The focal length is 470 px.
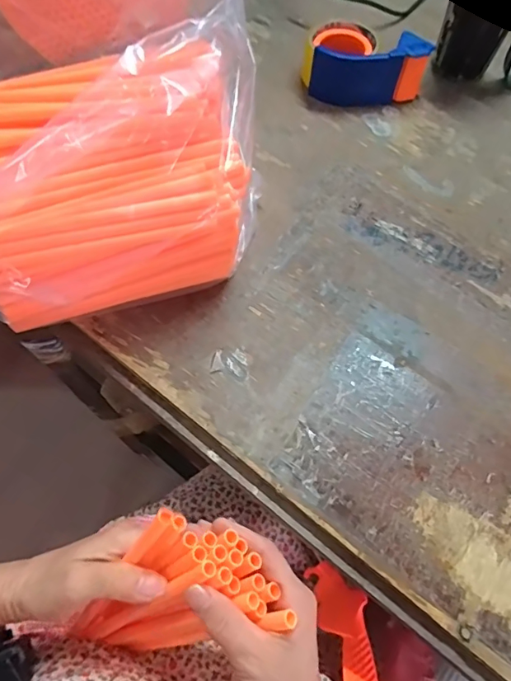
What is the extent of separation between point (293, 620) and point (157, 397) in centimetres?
21.7

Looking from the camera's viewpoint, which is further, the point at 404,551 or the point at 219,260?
the point at 219,260

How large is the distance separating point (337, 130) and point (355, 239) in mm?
159

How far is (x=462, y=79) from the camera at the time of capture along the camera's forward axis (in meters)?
0.59

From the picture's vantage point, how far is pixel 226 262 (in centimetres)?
42.5

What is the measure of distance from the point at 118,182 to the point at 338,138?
30.1 cm

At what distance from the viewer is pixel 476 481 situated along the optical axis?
0.39m

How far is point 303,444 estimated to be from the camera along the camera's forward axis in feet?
1.31

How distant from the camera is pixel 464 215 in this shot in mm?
508

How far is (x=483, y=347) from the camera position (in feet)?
1.46

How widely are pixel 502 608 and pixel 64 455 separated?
0.95 meters

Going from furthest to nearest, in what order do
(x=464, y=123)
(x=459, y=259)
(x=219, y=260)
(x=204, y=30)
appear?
(x=464, y=123) > (x=459, y=259) > (x=219, y=260) > (x=204, y=30)

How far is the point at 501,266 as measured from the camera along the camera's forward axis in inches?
18.96

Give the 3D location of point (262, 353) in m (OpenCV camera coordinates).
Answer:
(0.007, 0.012, 0.434)

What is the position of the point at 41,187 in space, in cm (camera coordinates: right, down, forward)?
(-16.6, -11.8, 36.2)

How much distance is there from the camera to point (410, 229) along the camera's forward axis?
1.640 feet

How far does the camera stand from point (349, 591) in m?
0.44

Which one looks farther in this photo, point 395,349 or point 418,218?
point 418,218

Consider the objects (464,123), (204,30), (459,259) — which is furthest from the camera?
(464,123)

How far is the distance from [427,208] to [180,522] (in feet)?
1.35

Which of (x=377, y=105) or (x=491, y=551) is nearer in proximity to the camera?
(x=491, y=551)

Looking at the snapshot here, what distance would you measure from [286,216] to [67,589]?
0.39 metres

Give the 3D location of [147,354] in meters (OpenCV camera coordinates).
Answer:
(-0.099, 0.012, 0.426)
